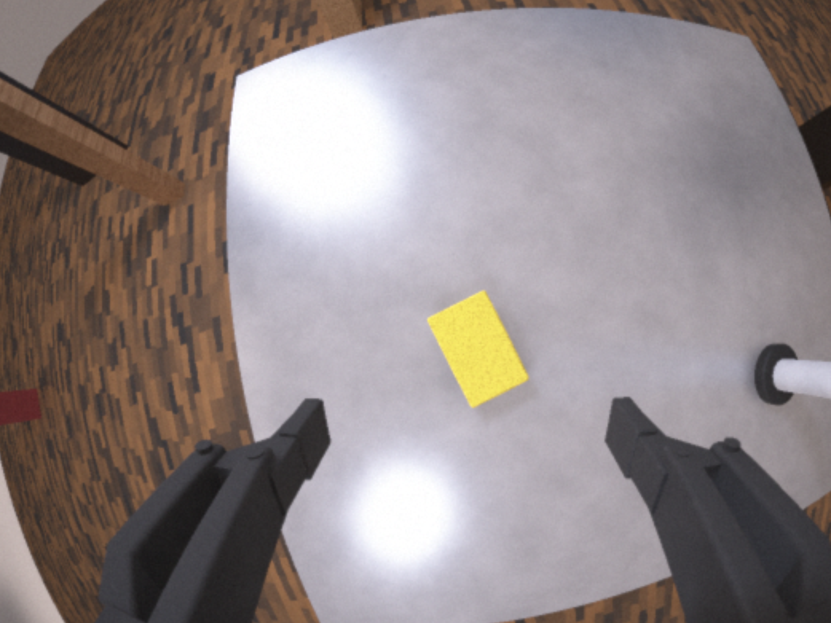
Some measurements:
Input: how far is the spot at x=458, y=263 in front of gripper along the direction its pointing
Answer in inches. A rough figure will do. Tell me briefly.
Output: Estimated 13 inches.
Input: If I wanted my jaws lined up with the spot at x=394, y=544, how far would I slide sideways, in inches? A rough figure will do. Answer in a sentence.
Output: I'd say 4 inches to the left.
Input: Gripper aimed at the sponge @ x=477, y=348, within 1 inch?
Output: Nope
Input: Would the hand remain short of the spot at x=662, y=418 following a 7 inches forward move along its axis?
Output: Yep
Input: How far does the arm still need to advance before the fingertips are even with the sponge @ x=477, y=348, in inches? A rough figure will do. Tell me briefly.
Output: About 11 inches along the axis.
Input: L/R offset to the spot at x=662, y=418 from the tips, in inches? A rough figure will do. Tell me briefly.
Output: Looks like 10 inches to the right.
